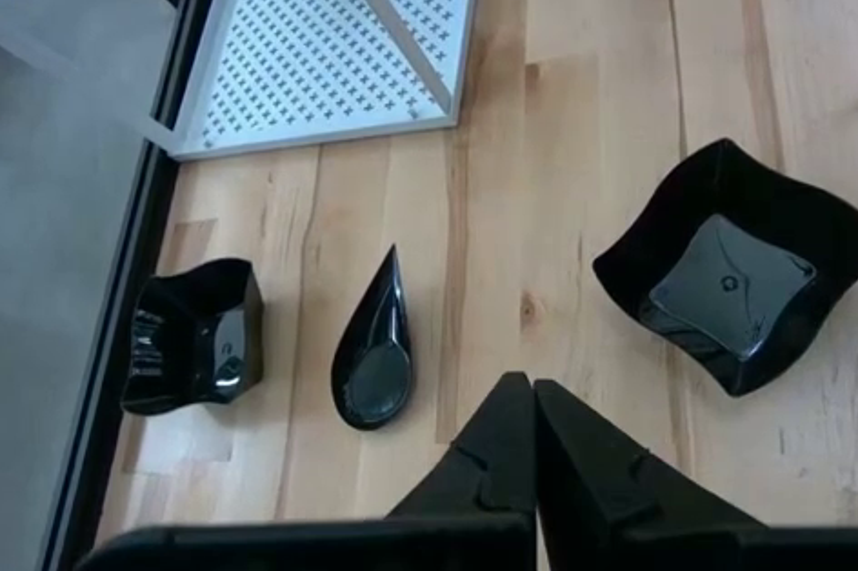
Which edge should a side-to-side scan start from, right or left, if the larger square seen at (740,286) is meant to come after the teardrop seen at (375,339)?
left

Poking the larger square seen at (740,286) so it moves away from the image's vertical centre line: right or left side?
left

